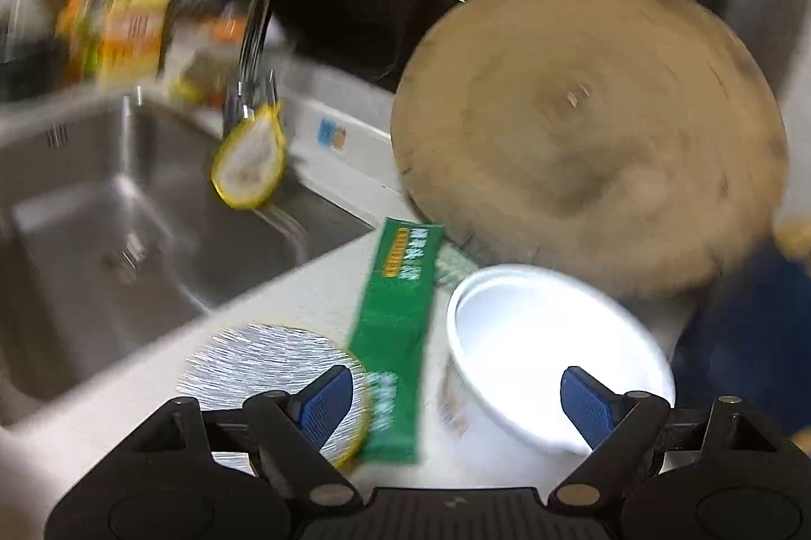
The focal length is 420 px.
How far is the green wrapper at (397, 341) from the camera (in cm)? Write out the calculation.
Physical span ~ 4.9 cm
Endpoints: (353, 336), (423, 344)
Span in pixels = sqrt((423 - 353)**2 + (344 - 336)**2) = 70 px
Depth = focal length * physical span / span in pixels = 420 * 4.9 / 70 = 29.4 cm
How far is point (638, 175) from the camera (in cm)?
33.0
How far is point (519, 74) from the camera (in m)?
0.37
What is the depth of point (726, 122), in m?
0.29
